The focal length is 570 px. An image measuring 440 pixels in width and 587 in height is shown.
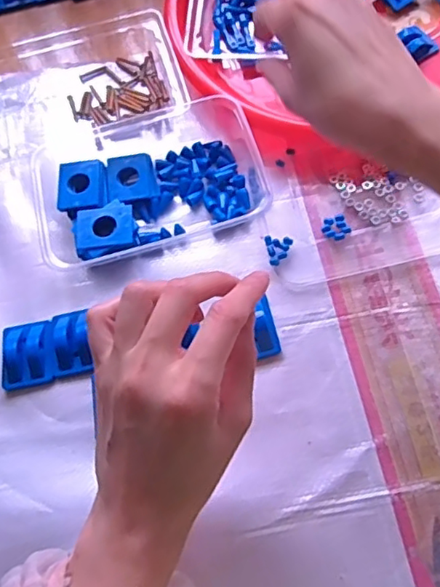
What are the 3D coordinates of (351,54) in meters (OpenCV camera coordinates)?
(0.068, -0.123, 0.282)

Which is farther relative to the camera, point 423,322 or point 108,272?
point 108,272

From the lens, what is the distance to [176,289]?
0.962 ft

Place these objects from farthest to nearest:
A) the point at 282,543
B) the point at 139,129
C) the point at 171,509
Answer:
the point at 139,129 > the point at 282,543 > the point at 171,509

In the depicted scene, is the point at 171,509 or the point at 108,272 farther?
the point at 108,272

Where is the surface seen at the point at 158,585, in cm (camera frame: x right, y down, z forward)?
(-2.9, 14.2, 30.7)

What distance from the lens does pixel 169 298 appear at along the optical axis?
290 millimetres

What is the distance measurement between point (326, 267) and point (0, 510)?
26.3cm

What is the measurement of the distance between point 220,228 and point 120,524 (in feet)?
0.726

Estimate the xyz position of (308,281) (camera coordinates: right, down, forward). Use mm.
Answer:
(64, -9, 415)

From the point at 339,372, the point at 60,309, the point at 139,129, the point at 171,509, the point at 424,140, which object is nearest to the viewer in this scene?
the point at 424,140

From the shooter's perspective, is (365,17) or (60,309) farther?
(60,309)

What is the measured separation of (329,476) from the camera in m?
0.367

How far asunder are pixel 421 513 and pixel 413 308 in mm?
129

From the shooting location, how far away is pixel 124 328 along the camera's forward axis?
0.968 ft

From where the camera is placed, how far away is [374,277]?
411 mm

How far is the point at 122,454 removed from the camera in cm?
29.8

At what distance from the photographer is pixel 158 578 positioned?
30.6 cm

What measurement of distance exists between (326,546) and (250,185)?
25.0 centimetres

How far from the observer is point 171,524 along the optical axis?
0.304 meters

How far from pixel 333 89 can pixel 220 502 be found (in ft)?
0.810

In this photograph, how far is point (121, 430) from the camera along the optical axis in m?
0.293

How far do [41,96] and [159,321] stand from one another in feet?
1.058
